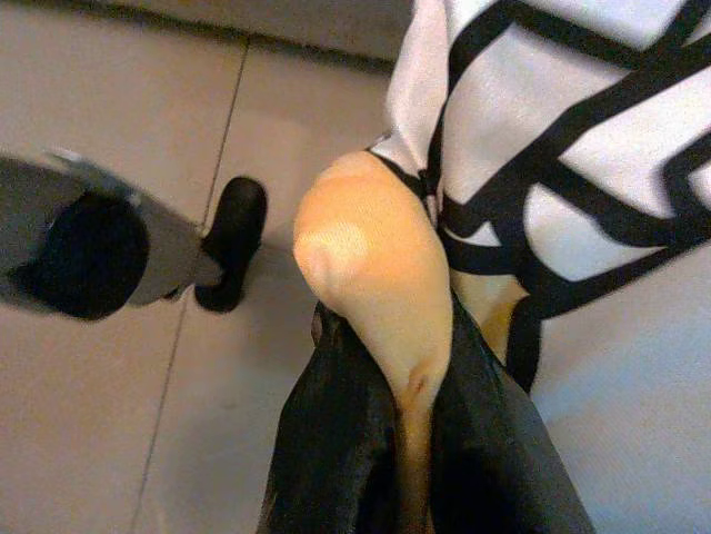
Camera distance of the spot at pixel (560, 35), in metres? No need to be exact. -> The spot at pixel (560, 35) sits about 0.09 metres away.
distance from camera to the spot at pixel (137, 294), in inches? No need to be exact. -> Looks like 13 inches.
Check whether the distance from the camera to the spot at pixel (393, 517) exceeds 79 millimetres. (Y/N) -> N
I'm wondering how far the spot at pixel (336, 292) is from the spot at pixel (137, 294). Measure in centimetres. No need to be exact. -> It's about 31 centimetres.
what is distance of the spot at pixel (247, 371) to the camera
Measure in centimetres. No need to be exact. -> The camera is 59 centimetres from the spot at pixel (247, 371).
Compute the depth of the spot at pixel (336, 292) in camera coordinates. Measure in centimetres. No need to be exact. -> Roughly 7 centimetres from the viewpoint.
